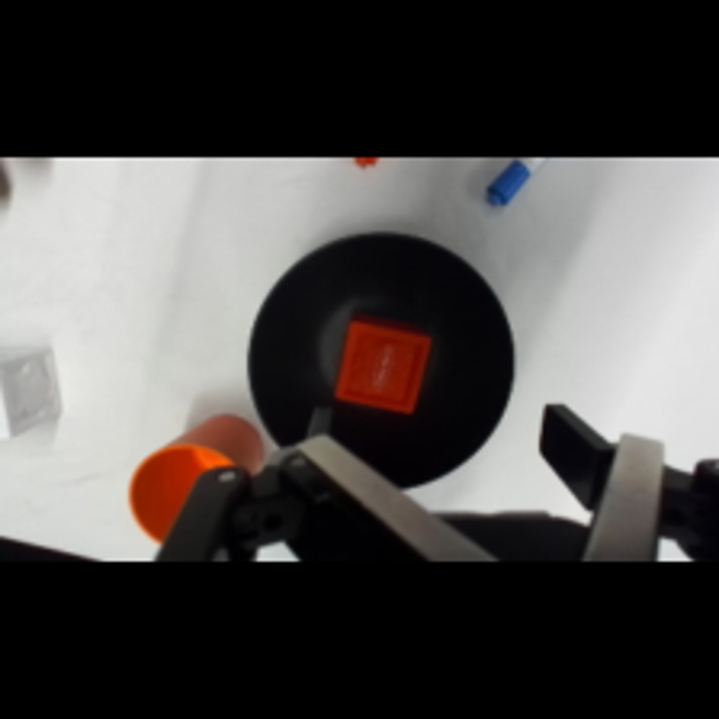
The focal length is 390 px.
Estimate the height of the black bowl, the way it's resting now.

Its top is 0.060 m up.

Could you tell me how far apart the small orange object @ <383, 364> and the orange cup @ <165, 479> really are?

Around 0.180 m, point to point.

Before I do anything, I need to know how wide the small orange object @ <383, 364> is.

It's about 0.055 m across.

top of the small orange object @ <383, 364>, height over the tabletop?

It reaches 0.042 m.

